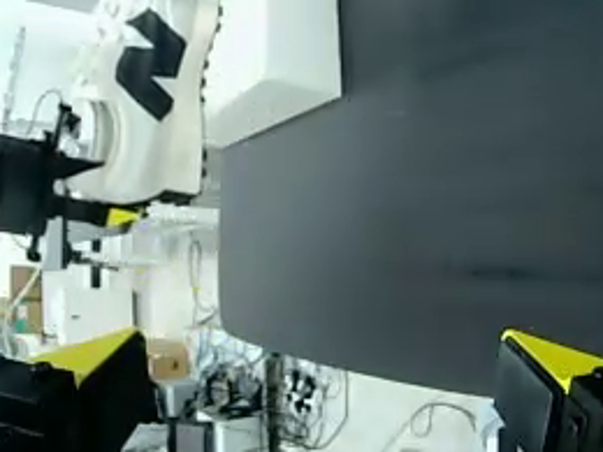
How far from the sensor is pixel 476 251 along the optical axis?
0.522m

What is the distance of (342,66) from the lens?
71.8cm

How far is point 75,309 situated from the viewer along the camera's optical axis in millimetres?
3570

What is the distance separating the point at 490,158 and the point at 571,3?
0.195 meters

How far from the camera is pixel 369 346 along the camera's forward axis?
2.146 ft

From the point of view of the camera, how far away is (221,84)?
2.397 ft

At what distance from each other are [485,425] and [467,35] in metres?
1.062

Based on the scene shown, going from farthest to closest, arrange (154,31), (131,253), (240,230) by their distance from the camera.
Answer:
(131,253) > (240,230) > (154,31)

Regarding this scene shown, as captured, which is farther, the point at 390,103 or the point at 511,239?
the point at 390,103

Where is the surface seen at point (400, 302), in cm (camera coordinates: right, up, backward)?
(12.4, -9.9, -61.2)

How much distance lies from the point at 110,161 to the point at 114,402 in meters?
0.348

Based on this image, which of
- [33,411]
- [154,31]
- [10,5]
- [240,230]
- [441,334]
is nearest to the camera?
[33,411]

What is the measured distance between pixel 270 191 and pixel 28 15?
472.5 cm

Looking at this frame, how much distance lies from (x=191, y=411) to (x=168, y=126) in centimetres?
229.1

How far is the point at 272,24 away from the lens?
64.5 cm

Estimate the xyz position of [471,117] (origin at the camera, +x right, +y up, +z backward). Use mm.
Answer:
(195, 123, -529)

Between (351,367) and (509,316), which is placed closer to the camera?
(509,316)

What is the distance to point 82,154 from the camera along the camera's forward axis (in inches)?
15.90

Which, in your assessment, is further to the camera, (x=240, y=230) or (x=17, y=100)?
(x=17, y=100)

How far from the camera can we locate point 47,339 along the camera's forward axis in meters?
3.822

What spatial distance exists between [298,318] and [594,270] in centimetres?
48.7

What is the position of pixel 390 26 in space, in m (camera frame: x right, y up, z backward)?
(0.124, 0.277, -0.636)

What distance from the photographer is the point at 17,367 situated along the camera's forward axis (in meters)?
0.080
